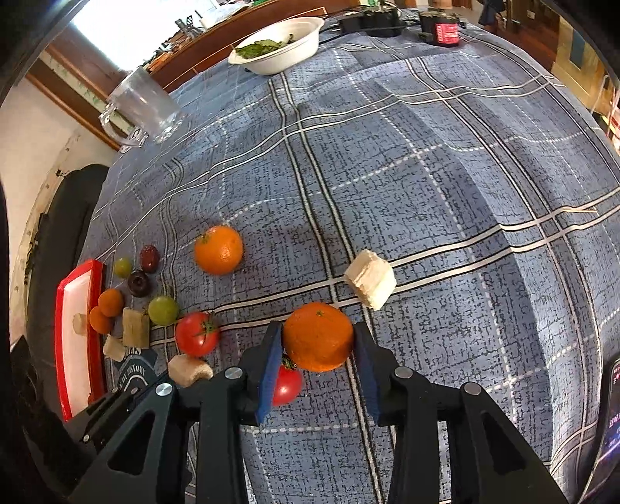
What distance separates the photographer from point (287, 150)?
189mm

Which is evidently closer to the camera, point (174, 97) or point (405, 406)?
point (405, 406)

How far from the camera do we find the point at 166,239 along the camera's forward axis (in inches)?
8.31

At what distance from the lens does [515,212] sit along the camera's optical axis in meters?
0.114

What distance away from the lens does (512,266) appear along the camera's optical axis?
104 millimetres

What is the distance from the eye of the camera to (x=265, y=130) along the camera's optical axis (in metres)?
0.209

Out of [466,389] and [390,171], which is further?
[390,171]

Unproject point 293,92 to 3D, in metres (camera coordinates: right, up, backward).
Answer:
(-0.025, 0.189, -0.208)

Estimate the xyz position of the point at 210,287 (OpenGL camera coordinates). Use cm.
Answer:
(-8.2, -1.6, -17.1)

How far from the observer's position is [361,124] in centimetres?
17.3

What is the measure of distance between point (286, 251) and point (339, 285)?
0.043 m

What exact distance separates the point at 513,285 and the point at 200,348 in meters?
0.197

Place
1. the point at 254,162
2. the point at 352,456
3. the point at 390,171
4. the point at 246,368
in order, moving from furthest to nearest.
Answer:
the point at 254,162, the point at 390,171, the point at 352,456, the point at 246,368

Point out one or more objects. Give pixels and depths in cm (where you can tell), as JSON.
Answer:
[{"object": "red-rimmed white tray", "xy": [73, 352]}, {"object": "red tomato", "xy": [286, 384], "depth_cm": 11.0}, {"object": "tangerine", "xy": [318, 337], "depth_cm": 10.4}]

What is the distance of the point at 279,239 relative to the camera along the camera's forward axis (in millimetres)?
164

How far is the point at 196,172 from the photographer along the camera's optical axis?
0.229 m

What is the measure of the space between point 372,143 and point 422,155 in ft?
0.130

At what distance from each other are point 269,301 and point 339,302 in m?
0.047
